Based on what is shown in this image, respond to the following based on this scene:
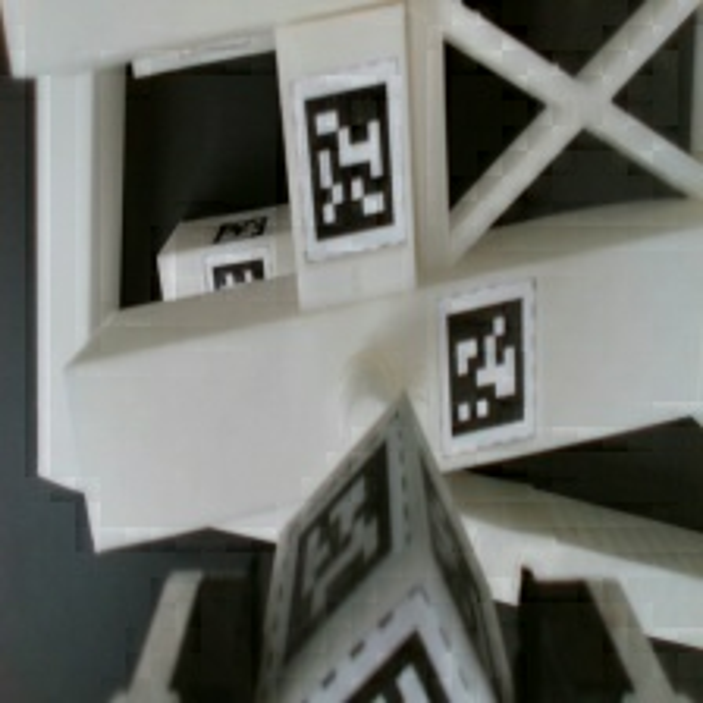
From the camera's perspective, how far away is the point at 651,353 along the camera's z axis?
0.423 ft

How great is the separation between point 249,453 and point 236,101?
4.33 inches

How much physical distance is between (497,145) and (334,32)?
123 mm

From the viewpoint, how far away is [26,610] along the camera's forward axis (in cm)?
24.0

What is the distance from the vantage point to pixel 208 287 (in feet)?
0.606

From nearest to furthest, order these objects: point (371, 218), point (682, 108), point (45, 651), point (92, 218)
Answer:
point (371, 218)
point (92, 218)
point (682, 108)
point (45, 651)

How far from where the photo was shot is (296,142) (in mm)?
117

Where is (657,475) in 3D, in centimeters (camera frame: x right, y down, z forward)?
(14.8, 3.6, 24.4)

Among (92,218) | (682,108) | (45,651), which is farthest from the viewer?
(45,651)

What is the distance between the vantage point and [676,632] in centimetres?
22.5

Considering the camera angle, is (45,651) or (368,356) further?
(45,651)

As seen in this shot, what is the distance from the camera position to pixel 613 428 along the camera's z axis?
131 mm

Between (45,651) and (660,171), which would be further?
(45,651)

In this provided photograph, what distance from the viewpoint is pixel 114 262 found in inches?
7.95

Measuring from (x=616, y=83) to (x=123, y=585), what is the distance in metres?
0.236

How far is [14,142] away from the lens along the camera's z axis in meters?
0.205

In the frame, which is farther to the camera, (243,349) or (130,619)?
(130,619)

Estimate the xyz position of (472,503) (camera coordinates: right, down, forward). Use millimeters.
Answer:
(50, 39, 215)

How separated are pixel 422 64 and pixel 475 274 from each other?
32 mm

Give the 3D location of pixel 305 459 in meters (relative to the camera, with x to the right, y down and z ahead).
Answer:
(-0.013, 0.017, 0.129)

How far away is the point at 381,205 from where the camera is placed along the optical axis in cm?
12.1
